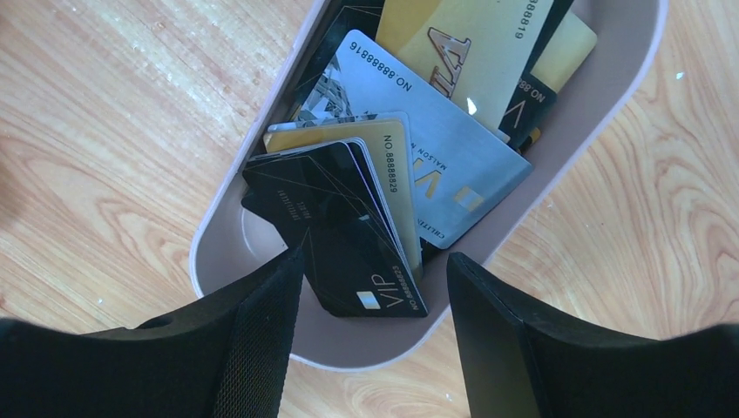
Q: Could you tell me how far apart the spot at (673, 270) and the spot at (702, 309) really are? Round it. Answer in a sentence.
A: The segment joining the spot at (673, 270) and the spot at (702, 309) has a length of 0.04 metres.
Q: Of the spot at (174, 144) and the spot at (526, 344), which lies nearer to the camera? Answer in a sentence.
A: Depth-wise, of the spot at (174, 144) and the spot at (526, 344), the nearer is the spot at (526, 344).
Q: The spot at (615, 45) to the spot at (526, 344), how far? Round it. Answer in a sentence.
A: The distance of the spot at (615, 45) from the spot at (526, 344) is about 0.11 metres.
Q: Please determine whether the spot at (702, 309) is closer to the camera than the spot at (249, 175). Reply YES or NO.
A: NO
